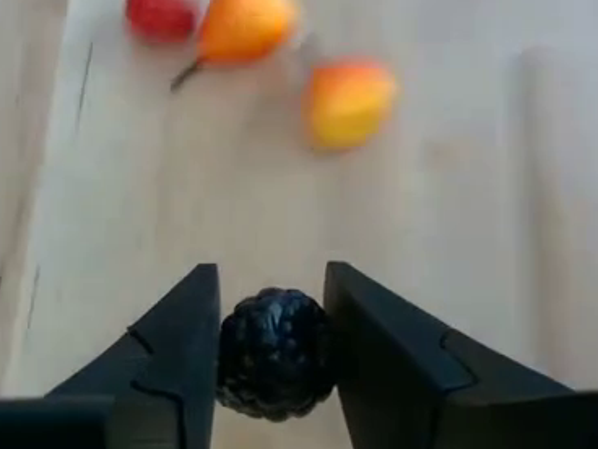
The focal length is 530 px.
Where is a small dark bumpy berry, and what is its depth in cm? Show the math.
Location: (275, 352)
Endpoints: (276, 288), (276, 422)
Size in the image = 422 - 288 = 134 px
True size ~ 2.4 cm
Depth = focal length * true size / size in the image = 530 * 2.4 / 134 = 9.5 cm
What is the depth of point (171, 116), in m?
0.198
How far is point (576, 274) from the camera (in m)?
0.190
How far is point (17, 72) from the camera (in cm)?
19.9
